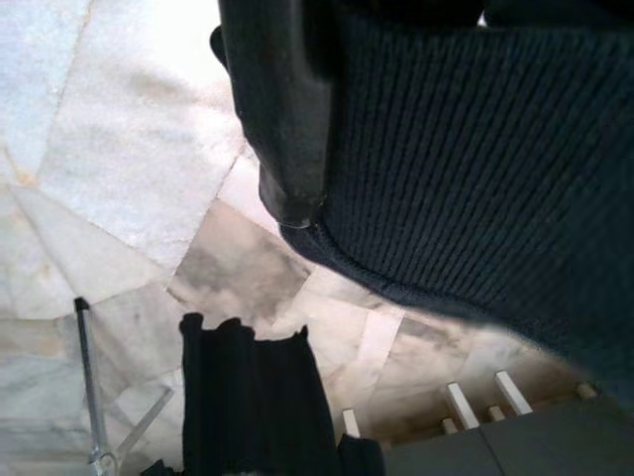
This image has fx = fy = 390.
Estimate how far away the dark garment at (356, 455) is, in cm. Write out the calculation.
Actual size ≈ 9.0 cm
Opposite edges: (339, 455), (381, 455)
Size in the image = 381 − 339 = 42 px
Depth = focal length × actual size / size in the image = 390 × 9.0 / 42 = 83.6 cm
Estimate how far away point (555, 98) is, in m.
0.056
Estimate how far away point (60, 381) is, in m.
1.074
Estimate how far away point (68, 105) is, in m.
0.700
